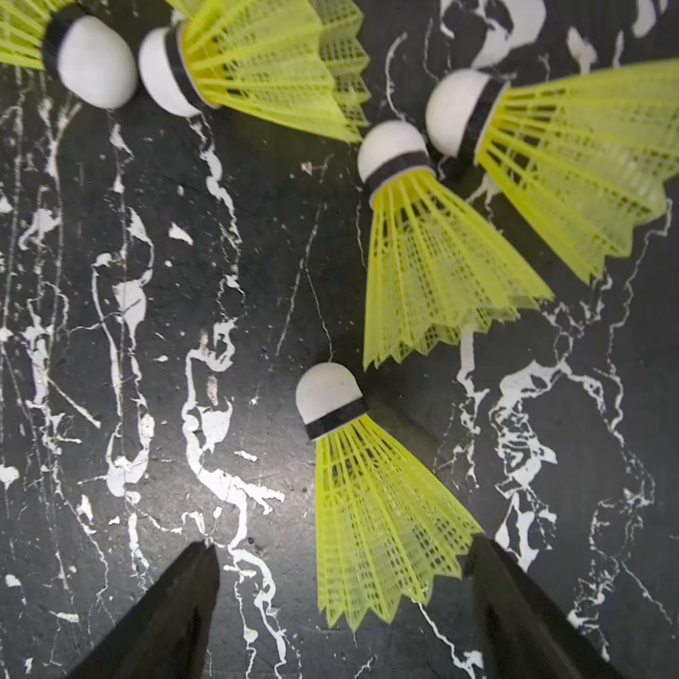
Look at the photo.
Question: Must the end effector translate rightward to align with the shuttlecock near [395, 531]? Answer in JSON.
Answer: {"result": true}

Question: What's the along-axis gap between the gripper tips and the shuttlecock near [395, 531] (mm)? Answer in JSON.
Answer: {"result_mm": 28}

